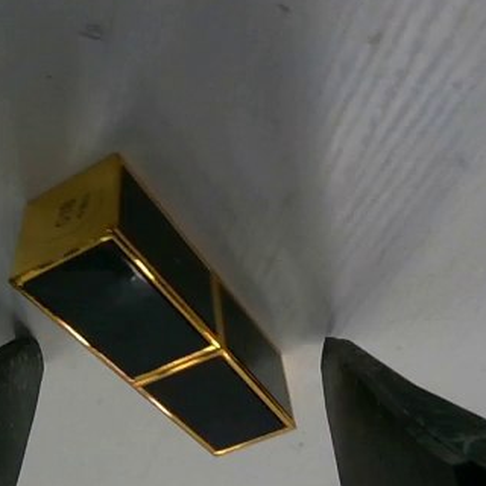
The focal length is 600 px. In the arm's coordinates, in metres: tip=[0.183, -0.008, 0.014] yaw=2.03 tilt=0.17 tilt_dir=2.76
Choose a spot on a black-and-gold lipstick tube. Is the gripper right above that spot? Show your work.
Black-and-gold lipstick tube: pixel (154, 306)
Going straight down, the gripper lands at: (176, 344)
Error right in the image: about -0.006 m
Error up in the image: about 0.036 m
Image right, in the arm's axes = (cos(yaw), sin(yaw)) = (cos(2.03), sin(2.03)) = (-0.443, 0.896)
Image up, in the arm's axes = (-sin(yaw), cos(yaw)) = (-0.896, -0.443)
Move = error right * image right + error up * image up = -0.006 * (-0.443, 0.896) + 0.036 * (-0.896, -0.443) = (-0.030, -0.021) m
Target = tip + move = (0.183, -0.008) + (-0.030, -0.021) = (0.153, -0.029) m
Distance to move = sqrt((-0.030)^2 + (-0.021)^2) = 0.037 m
Lined up (within 0.02 m)? 0.037 >= 0.02, so no
